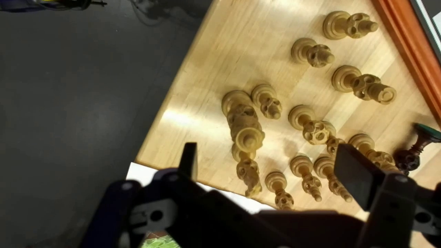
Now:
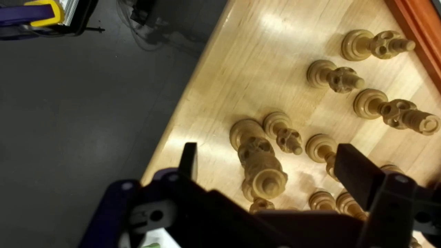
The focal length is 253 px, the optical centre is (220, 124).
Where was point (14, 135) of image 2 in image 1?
[18, 107]
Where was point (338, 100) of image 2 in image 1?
[318, 74]
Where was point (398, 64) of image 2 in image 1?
[373, 43]
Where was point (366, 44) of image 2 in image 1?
[341, 24]
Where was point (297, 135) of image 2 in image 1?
[278, 103]
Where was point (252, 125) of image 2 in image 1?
[241, 95]
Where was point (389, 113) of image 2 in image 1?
[357, 86]
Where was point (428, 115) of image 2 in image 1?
[385, 87]
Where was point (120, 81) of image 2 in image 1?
[121, 55]
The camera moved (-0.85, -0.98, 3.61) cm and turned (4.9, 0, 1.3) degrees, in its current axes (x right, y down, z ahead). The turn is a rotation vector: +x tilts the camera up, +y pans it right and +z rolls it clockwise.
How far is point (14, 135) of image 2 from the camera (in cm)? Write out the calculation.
Same point in image 1: (18, 107)
Lens distortion: small
Corrected for the turn = (18, 107) rotated by (-4.9, 0, -1.3) degrees = (18, 133)
Parallax in x = 18 - 14 = 4 px, too small to triangulate
Estimated depth: about 135.6 cm
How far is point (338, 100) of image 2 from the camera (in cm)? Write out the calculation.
Same point in image 1: (318, 74)
Lens distortion: small
Corrected for the turn = (318, 74) rotated by (-4.9, 0, -1.3) degrees = (316, 94)
Parallax in x = 316 - 338 = -22 px
Pixels from centre = 316 - 220 = 96 px
Depth = (focal length * move right - pixels from centre * move ahead) / parallax = (253 * (-0.85) - 96 * 3.61) / (-22) = (-215.05 - 346.56) / (-22) = -561.61 / (-22) = 25.5 cm
